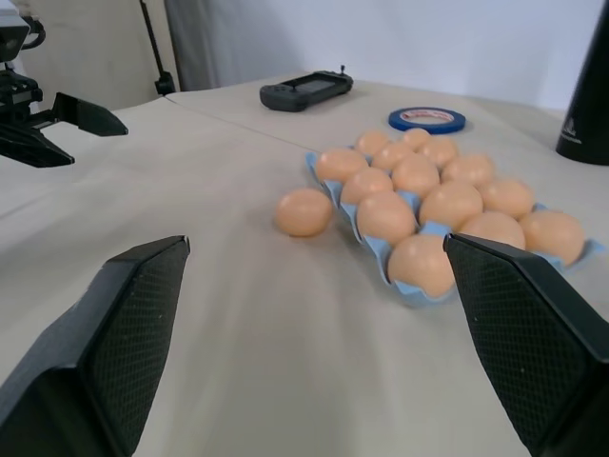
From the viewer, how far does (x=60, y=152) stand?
1.041ft

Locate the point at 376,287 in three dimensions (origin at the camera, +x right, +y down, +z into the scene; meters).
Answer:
(0.057, 0.042, 0.268)

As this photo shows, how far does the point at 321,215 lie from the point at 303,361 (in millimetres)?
136

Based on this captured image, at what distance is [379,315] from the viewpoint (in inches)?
9.58

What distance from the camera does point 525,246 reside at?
0.250 m

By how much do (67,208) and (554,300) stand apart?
0.428 metres

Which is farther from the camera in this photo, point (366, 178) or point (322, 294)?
point (366, 178)

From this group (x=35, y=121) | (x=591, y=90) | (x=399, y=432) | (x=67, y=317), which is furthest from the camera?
(x=591, y=90)

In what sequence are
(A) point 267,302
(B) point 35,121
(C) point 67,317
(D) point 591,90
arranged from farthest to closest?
(D) point 591,90 > (B) point 35,121 > (A) point 267,302 > (C) point 67,317

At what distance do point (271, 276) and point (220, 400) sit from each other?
103mm

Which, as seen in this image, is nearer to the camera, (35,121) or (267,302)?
(267,302)

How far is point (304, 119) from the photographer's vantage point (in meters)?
0.628

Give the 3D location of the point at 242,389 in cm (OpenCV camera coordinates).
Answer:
(-2.8, 8.6, 19.9)

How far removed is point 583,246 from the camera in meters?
0.249

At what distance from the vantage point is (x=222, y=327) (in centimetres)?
23.8

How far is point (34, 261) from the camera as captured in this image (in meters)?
0.309

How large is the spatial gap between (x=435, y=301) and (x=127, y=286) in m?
0.205

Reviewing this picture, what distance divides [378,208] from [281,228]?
9.3 cm

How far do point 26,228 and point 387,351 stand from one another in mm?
345

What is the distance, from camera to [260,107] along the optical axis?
2.326ft

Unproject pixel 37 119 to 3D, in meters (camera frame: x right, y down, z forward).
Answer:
(-0.216, -0.090, 0.314)

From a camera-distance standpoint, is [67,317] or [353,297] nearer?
[67,317]

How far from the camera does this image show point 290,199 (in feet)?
1.063
